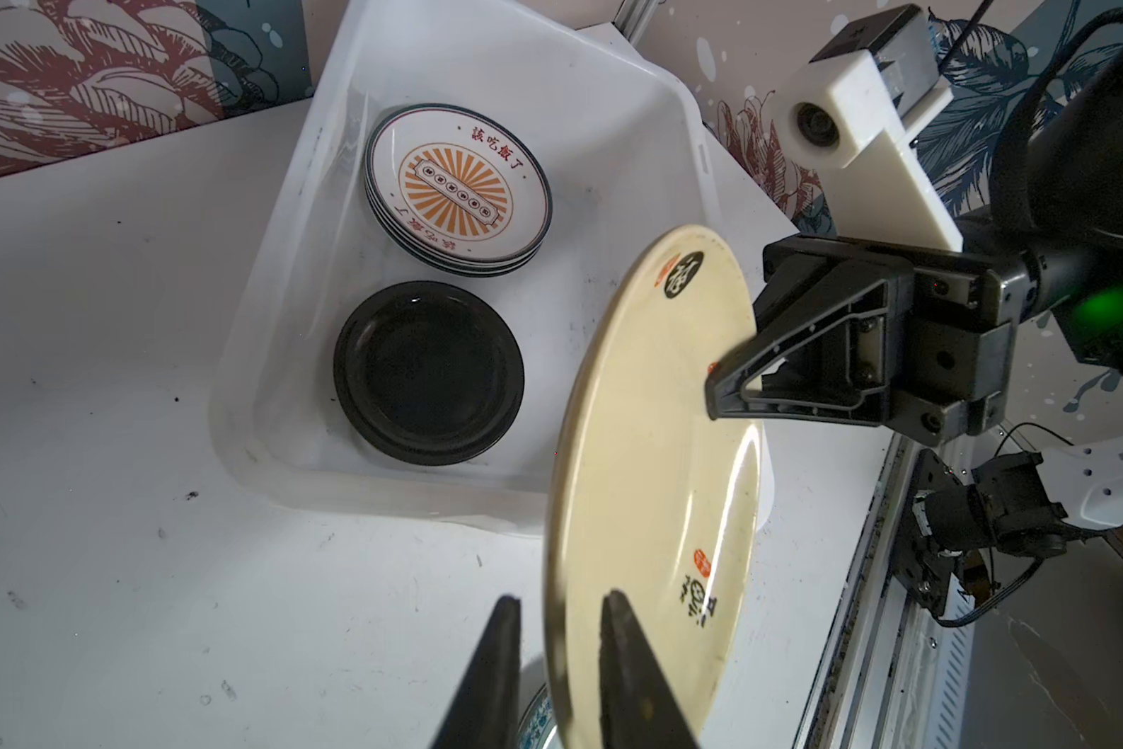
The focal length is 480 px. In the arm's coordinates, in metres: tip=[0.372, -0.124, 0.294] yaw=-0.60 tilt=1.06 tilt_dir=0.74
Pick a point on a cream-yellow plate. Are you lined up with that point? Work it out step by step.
Cream-yellow plate: at (650, 532)
Spot straight below the gripper: (555, 617)
Offset right in the image ≈ 0.056 m
Offset up in the image ≈ 0.028 m
Image right, in the arm's axes = (cos(yaw), sin(yaw)) = (cos(-0.60), sin(-0.60)) = (0.825, -0.565)
Image up, in the arm's axes = (-sin(yaw), cos(yaw)) = (0.565, 0.825)
Move = offset right * image right + offset up * image up = 0.056 * (0.825, -0.565) + 0.028 * (0.565, 0.825) = (0.062, -0.009) m
Target = tip + move = (0.372, -0.124) + (0.062, -0.009) = (0.434, -0.133) m
Length of the move = sqrt(0.062^2 + (-0.009)^2) = 0.063 m
Lined up (within 0.02 m)? 0.063 >= 0.02, so no
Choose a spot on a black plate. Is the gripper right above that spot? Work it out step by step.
Black plate: at (429, 370)
Spot straight below the gripper: (555, 617)
Offset right in the image ≈ -0.006 m
Offset up in the image ≈ 0.182 m
Image right, in the arm's axes = (cos(yaw), sin(yaw)) = (cos(-0.60), sin(-0.60)) = (0.825, -0.565)
Image up, in the arm's axes = (-sin(yaw), cos(yaw)) = (0.565, 0.825)
Move = offset right * image right + offset up * image up = -0.006 * (0.825, -0.565) + 0.182 * (0.565, 0.825) = (0.098, 0.154) m
Target = tip + move = (0.372, -0.124) + (0.098, 0.154) = (0.470, 0.030) m
Length of the move = sqrt(0.098^2 + 0.154^2) = 0.183 m
Lined up (within 0.02 m)? 0.183 >= 0.02, so no
